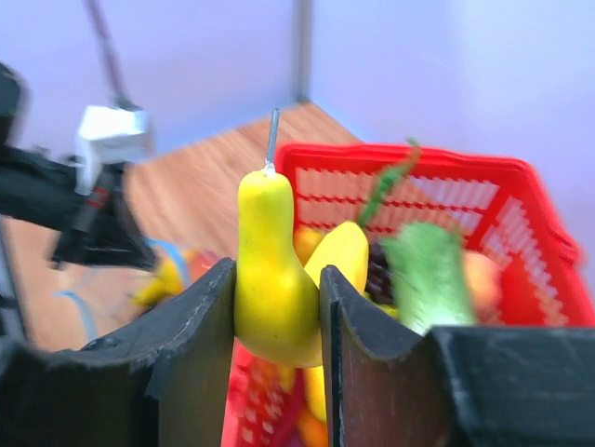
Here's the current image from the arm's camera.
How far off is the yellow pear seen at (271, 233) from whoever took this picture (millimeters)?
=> 122
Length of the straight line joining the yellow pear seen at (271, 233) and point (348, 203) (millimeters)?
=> 416
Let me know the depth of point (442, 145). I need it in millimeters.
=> 728
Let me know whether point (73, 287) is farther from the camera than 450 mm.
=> Yep
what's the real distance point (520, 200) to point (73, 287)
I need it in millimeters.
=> 652
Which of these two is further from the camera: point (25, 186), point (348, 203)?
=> point (348, 203)
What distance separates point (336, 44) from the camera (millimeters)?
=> 853
